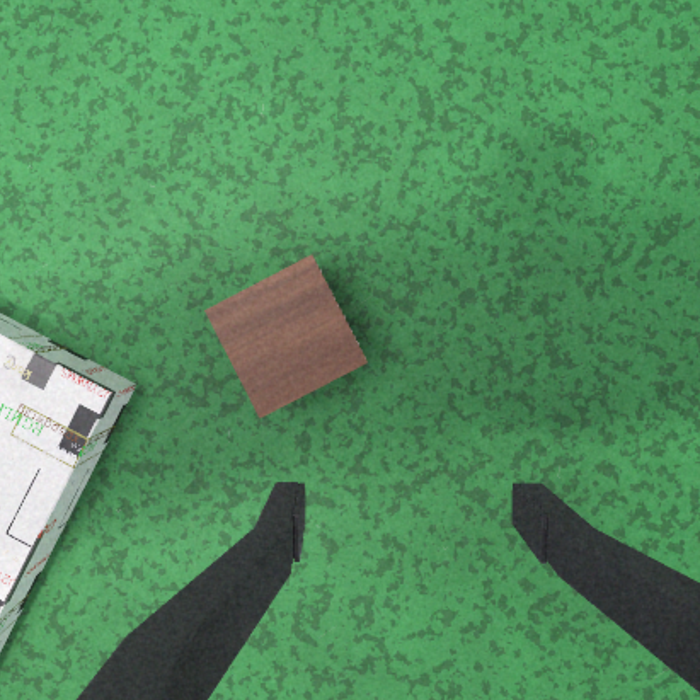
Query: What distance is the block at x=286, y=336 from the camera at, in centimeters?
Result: 19.6
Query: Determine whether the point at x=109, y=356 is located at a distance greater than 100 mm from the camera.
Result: yes
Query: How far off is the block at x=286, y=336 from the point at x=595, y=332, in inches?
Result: 6.3
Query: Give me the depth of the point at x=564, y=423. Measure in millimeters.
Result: 252
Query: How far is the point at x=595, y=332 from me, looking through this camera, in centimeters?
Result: 24.8
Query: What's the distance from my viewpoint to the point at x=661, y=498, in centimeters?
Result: 25.6
